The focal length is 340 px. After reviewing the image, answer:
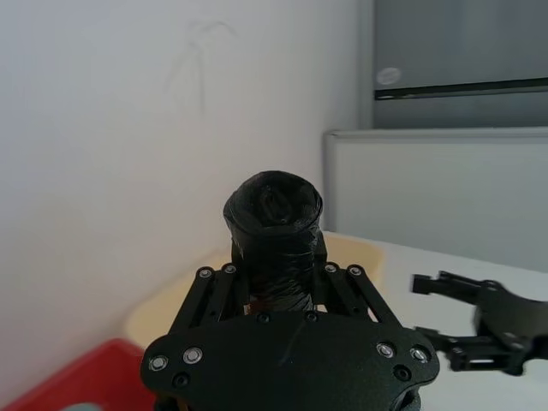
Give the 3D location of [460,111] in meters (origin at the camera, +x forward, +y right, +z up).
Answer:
(1.033, 0.578, 0.295)

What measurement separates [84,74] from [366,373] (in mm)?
398

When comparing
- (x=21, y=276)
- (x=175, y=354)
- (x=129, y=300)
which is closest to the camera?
(x=175, y=354)

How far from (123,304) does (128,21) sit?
353 millimetres

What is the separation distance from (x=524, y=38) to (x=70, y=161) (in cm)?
113.4

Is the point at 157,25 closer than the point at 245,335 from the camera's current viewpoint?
No

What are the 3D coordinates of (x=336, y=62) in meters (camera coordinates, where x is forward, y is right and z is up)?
(0.885, 0.166, 0.380)

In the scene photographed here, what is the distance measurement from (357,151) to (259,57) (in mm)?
421

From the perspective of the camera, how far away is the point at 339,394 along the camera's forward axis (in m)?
0.098

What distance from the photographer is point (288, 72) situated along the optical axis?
69.6 cm

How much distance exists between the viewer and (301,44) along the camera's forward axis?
0.727m

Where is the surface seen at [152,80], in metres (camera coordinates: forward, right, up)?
(0.433, -0.156, 0.164)

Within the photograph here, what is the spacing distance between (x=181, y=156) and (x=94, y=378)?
309mm

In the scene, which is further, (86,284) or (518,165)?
(518,165)

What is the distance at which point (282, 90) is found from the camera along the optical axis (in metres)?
0.688

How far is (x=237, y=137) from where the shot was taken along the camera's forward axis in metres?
0.596

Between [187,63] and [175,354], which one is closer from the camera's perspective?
[175,354]

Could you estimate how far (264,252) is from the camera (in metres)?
0.154

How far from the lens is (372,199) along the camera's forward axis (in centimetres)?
93.4

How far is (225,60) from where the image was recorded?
539 millimetres

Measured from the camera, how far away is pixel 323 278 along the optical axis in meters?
0.166

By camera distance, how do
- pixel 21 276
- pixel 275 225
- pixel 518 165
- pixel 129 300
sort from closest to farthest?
pixel 275 225
pixel 21 276
pixel 129 300
pixel 518 165

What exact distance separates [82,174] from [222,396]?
358mm
